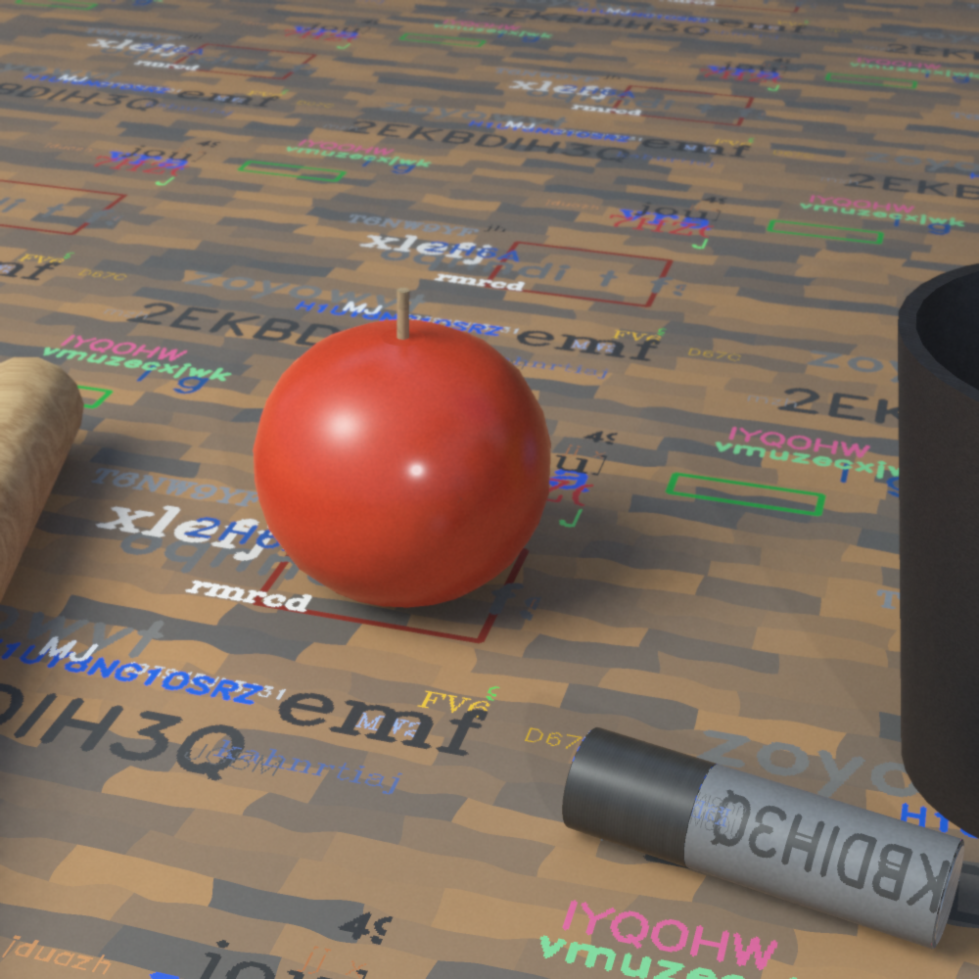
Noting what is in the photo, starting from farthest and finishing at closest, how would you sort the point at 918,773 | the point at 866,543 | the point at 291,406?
the point at 866,543 → the point at 291,406 → the point at 918,773

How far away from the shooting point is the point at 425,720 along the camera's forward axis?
343mm

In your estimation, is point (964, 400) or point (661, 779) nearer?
point (964, 400)

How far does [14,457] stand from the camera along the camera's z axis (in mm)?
383

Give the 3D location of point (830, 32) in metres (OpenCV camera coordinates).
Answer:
(0.153, -0.205, 0.804)

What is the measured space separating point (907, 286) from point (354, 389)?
0.250m

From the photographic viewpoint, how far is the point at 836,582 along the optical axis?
39.0 centimetres

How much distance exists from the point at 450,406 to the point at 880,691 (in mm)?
102

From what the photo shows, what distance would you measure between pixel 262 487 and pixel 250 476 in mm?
66

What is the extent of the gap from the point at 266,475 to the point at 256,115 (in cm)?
35.0

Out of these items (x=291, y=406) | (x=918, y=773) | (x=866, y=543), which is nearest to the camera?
(x=918, y=773)

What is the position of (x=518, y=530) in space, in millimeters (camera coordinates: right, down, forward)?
(6, 8, 360)

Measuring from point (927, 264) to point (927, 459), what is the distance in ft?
0.929

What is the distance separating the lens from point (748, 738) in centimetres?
34.0

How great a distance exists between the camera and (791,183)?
622mm

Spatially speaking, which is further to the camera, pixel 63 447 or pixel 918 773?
pixel 63 447

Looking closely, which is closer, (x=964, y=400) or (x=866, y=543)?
(x=964, y=400)

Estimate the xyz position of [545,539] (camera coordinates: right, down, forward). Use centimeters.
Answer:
(1.3, 1.1, 40.4)

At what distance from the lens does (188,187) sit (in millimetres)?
604

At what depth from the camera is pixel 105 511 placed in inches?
16.16

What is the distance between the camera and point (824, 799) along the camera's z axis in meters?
0.296

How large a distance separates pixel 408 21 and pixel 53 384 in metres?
0.436

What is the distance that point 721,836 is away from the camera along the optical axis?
29.5 cm
